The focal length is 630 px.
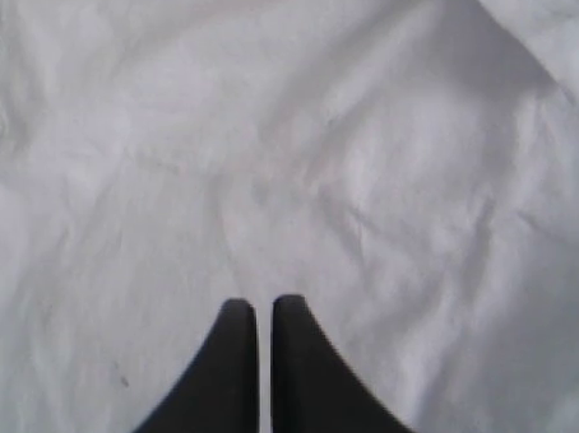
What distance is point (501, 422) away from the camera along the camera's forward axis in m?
0.19

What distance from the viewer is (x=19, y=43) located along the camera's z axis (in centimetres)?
30.8

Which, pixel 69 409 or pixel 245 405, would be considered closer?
pixel 245 405

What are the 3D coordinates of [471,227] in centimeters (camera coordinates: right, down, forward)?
(5.6, 0.3, 20.0)

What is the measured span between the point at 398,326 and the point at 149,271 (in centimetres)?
11.8

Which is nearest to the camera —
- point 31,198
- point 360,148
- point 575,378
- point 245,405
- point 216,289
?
point 245,405

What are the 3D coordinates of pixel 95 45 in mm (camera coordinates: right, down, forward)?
(-90, -80, 285)

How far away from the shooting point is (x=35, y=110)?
0.30 m

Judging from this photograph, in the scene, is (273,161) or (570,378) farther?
(273,161)

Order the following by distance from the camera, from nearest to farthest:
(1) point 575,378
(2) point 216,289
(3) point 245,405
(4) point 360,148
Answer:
(3) point 245,405 < (1) point 575,378 < (4) point 360,148 < (2) point 216,289

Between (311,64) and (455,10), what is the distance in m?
0.06

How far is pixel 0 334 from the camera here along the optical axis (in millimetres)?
334

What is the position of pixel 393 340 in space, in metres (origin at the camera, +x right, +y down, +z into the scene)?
(0.034, 0.041, 0.216)

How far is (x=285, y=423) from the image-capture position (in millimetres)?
82

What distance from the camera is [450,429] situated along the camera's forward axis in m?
0.20

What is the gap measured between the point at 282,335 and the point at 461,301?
11.6 centimetres

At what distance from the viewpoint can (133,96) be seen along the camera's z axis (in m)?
0.28

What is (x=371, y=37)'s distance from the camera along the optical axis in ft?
0.71

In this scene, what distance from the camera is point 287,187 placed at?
0.24m

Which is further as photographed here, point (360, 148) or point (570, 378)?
point (360, 148)

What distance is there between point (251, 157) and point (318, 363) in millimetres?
162

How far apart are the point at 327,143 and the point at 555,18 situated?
85 mm

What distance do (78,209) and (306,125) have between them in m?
0.13
